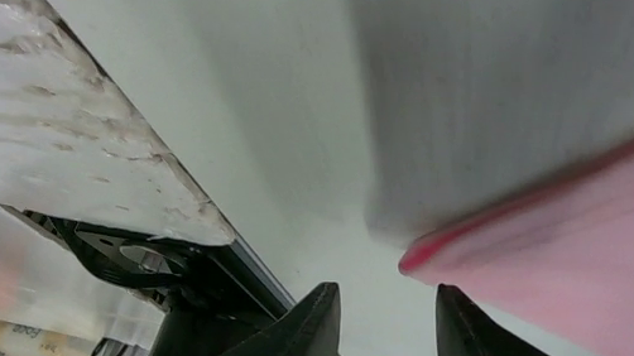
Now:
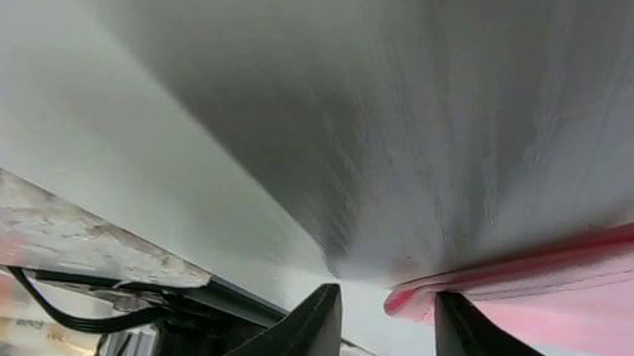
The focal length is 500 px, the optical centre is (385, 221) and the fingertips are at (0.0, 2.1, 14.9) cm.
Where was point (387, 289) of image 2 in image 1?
[402, 249]
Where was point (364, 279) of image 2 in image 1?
[383, 233]
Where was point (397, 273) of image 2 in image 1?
[413, 224]
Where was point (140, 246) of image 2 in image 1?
[188, 184]
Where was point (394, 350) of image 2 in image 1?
out of view
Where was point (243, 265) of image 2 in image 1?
[269, 219]
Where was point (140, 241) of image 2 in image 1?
[189, 179]
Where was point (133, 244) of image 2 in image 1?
[183, 179]
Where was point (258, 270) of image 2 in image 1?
[281, 226]
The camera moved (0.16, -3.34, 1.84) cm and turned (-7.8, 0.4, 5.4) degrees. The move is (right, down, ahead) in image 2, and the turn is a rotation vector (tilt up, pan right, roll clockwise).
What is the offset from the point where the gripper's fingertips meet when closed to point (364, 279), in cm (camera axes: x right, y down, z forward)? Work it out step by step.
Match in image 1: (383, 233)
Lens distortion: small
Corrected for the turn = (383, 233) rotated by (7.8, -0.4, -5.4) degrees = (377, 165)
Disparity in y = 165 - 279 = -114 px
Pixels from centre = 165 - 221 = -56 px
Depth = (focal length * move down - pixels from centre * move ahead) / disparity = (500 * (-3.34) - (-56) * 1.84) / (-114) = (-1670 - (-103.04)) / (-114) = -1566.96 / (-114) = 13.7 cm
Right of the camera = (x - centre x) * depth / focal length = (364 - 385) * 13.7 / 500 = -0.6 cm
Down from the camera = (y - centre y) * depth / focal length = (279 - 221) * 13.7 / 500 = 1.6 cm
From the fingertips = (right, down, depth) - fingertips = (-0.6, 1.6, 13.7) - (0.0, 2.1, 14.9) = (-0.6, -0.5, -1.2) cm
Between the fingers? maybe
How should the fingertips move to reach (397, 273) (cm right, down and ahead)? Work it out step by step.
Match in image 1: (413, 224)
Lens distortion: small
Corrected for the turn = (413, 224) rotated by (7.8, -0.4, -5.4) degrees = (407, 153)
Disparity in y = 153 - 273 = -120 px
Pixels from centre = 153 - 221 = -68 px
Depth = (focal length * move down - pixels from centre * move ahead) / disparity = (500 * (-3.34) - (-68) * 1.84) / (-120) = (-1670 - (-125.12)) / (-120) = -1544.88 / (-120) = 12.9 cm
Right of the camera = (x - centre x) * depth / focal length = (397 - 385) * 12.9 / 500 = 0.3 cm
Down from the camera = (y - centre y) * depth / focal length = (273 - 221) * 12.9 / 500 = 1.3 cm
From the fingertips = (right, down, depth) - fingertips = (0.3, 1.3, 12.9) - (0.0, 2.1, 14.9) = (0.3, -0.8, -2.0) cm
Between the fingers? no
